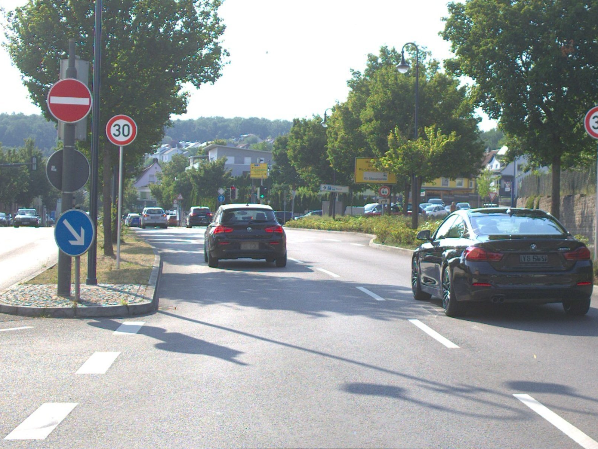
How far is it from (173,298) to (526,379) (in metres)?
9.02

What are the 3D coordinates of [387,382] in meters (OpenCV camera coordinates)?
(0.74, 1.31, 10.69)

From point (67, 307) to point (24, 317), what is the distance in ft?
1.94

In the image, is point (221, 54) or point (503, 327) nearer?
point (503, 327)

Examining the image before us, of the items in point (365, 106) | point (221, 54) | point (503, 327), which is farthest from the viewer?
point (365, 106)

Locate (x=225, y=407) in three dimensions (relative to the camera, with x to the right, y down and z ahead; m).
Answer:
(-0.54, 1.33, 9.37)

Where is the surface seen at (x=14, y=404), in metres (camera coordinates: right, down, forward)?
(-2.10, 1.32, 9.47)

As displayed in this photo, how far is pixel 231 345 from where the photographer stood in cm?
1323

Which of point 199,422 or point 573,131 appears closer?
point 199,422

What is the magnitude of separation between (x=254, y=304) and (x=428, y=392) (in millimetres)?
8554

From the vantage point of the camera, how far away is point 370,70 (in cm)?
6229

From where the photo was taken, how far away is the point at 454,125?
5138 cm

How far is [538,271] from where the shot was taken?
50.2 feet

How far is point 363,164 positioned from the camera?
71.2 meters

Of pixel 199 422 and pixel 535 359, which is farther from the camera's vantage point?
pixel 535 359

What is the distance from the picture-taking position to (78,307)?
16.0 meters

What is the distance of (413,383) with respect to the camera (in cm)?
1050

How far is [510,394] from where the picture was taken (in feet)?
32.8

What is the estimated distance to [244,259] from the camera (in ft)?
92.9

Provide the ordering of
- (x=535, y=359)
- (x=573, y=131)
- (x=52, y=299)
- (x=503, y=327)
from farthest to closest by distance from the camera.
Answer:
(x=573, y=131) → (x=52, y=299) → (x=503, y=327) → (x=535, y=359)

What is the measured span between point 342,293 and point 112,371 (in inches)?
373

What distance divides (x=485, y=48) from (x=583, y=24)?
2.23m

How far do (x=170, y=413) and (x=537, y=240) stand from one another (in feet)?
23.9
